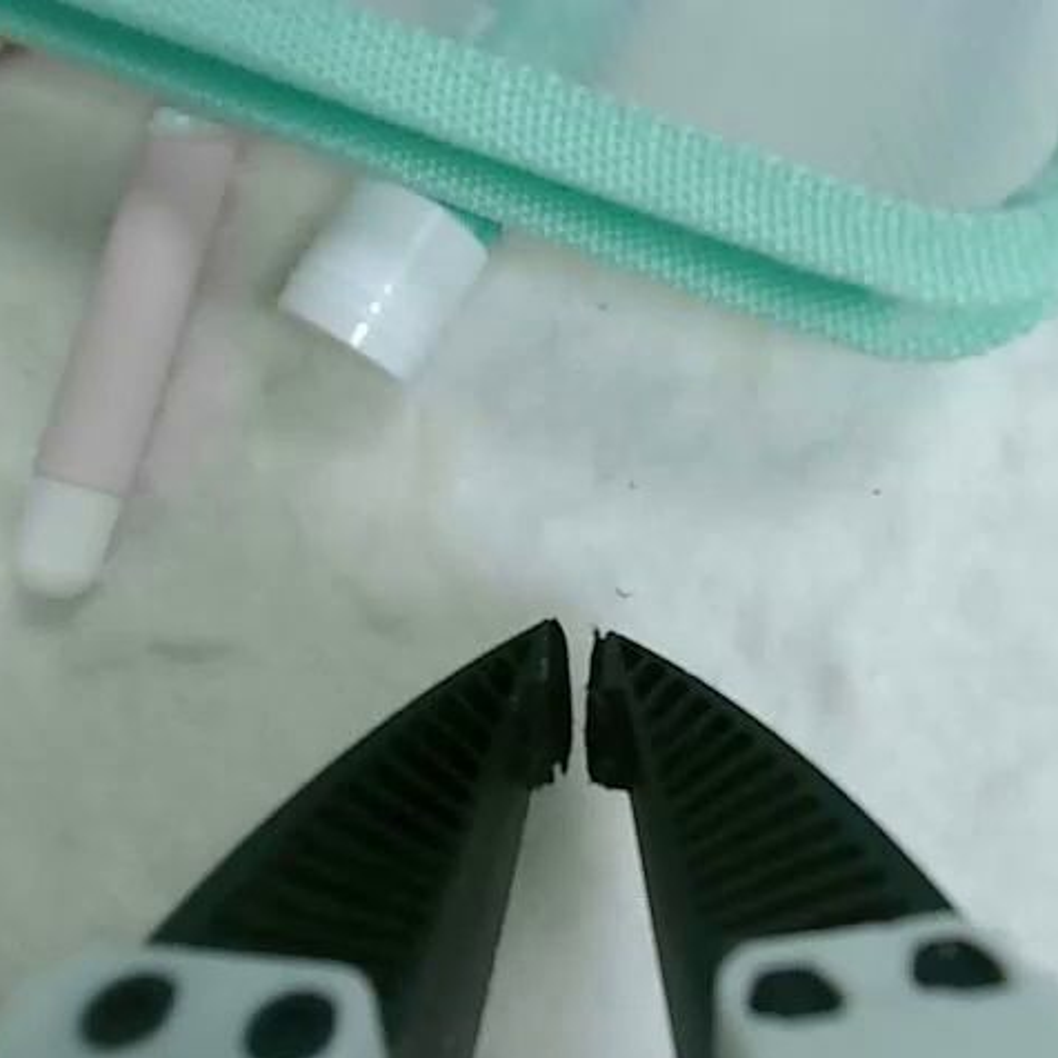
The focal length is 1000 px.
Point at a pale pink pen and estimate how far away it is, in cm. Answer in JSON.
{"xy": [130, 338], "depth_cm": 14.9}
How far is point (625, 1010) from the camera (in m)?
0.15
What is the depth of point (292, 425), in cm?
15.9
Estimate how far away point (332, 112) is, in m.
0.14
